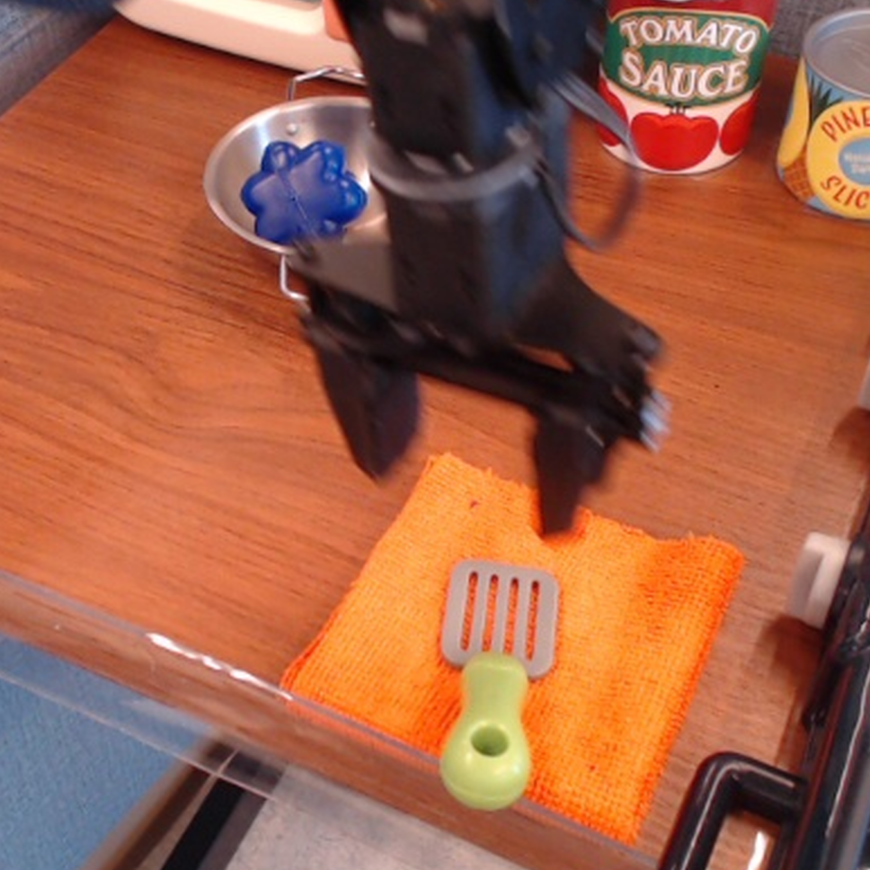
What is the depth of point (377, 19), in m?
0.279
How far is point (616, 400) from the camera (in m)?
0.330
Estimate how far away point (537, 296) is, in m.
0.333
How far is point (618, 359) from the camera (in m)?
0.313
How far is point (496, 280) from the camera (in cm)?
31.3
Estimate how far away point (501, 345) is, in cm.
32.4
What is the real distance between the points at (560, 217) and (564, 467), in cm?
6.1
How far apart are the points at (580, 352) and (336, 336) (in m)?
0.068
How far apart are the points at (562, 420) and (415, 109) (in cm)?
8.3
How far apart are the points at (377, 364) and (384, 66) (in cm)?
9.3
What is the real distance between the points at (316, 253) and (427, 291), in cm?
4.3
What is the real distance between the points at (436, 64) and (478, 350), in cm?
9.1
